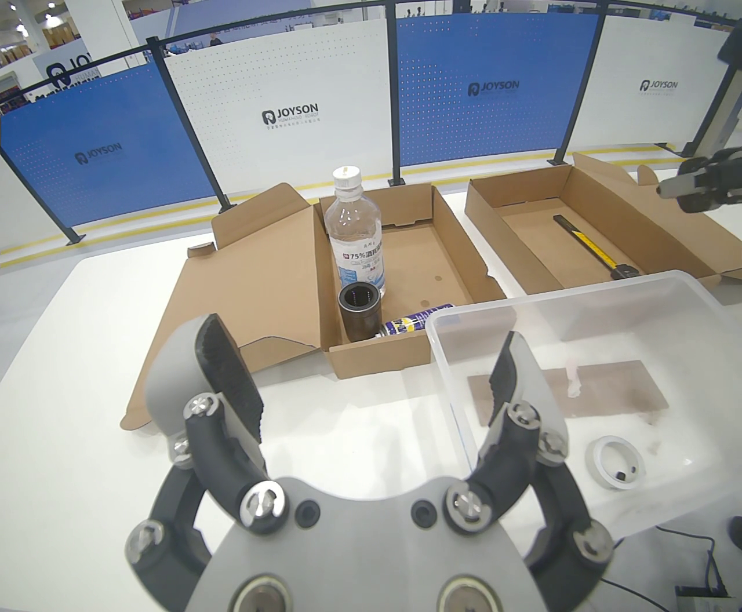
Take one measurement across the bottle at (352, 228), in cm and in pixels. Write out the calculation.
True size ≈ 13.4 cm
Opposite edges: (346, 165), (358, 281)
Size in the image = sqrt((358 - 346)^2 + (281 - 165)^2) = 117 px
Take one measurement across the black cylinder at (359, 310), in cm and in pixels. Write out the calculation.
True size ≈ 4.8 cm
Opposite edges: (341, 314), (381, 307)
Size in the image = sqrt((381 - 341)^2 + (314 - 307)^2) = 41 px
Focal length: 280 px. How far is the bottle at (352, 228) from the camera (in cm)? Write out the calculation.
Distance = focal length * true size / size in the image = 280 * 13.4 / 117 = 32.1 cm
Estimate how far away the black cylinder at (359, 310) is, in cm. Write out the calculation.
Distance = focal length * true size / size in the image = 280 * 4.8 / 41 = 32.8 cm
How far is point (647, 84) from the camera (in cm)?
190.1
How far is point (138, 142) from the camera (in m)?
1.921
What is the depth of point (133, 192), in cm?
218.5
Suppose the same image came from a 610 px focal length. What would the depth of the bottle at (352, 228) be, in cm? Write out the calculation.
Distance = focal length * true size / size in the image = 610 * 13.4 / 117 = 69.9 cm
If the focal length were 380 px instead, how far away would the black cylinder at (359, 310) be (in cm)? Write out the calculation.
Distance = focal length * true size / size in the image = 380 * 4.8 / 41 = 44.5 cm
